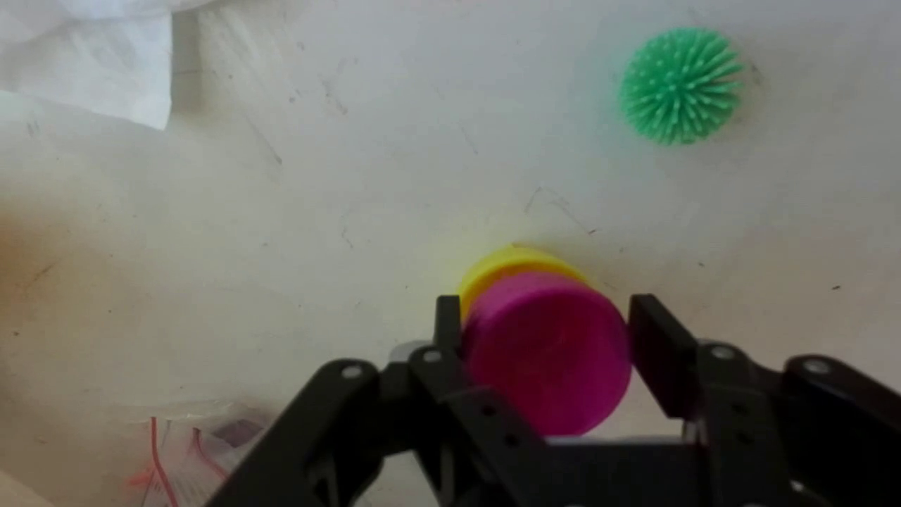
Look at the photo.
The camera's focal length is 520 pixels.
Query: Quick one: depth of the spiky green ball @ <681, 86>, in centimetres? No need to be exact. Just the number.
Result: 17
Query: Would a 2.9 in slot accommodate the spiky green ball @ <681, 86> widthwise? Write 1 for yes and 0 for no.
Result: 1
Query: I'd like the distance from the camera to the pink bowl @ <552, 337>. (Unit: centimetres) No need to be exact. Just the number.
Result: 18
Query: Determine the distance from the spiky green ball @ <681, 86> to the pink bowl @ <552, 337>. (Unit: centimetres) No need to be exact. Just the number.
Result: 10
